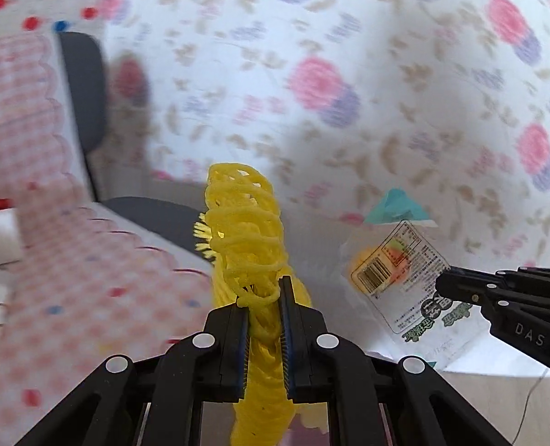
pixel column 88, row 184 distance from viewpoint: 43.8cm
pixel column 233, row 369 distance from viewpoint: 6.7cm
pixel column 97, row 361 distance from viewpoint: 17.7cm
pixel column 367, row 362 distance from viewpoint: 6.6cm
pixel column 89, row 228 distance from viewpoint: 36.3cm
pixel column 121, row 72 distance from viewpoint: 60.9cm
